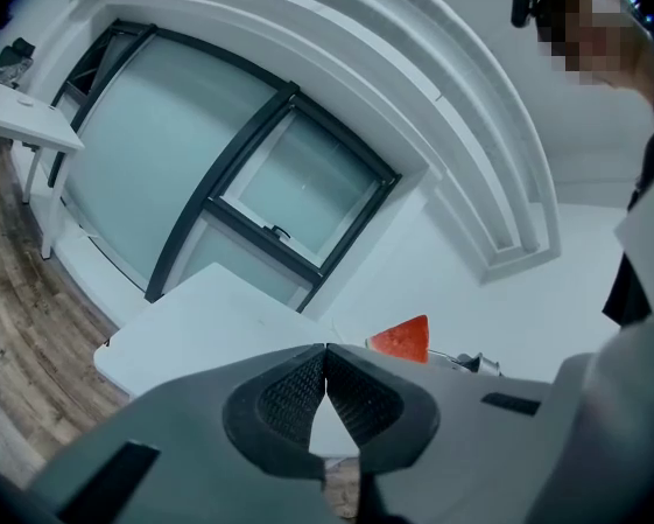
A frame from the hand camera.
the point at x=475, y=247 distance to camera	1.051 m
true distance the slice at x=403, y=337 to the point at x=475, y=247	1.345 m
camera depth of the point at x=169, y=182	0.807 m
the point at x=361, y=161 → the point at x=287, y=269 length	0.834 m
the slice at x=403, y=337 depth (from camera)	0.156 m
Euclidean distance the point at x=343, y=131 to the point at x=396, y=297	1.025 m
distance camera to the point at x=343, y=131	0.900 m
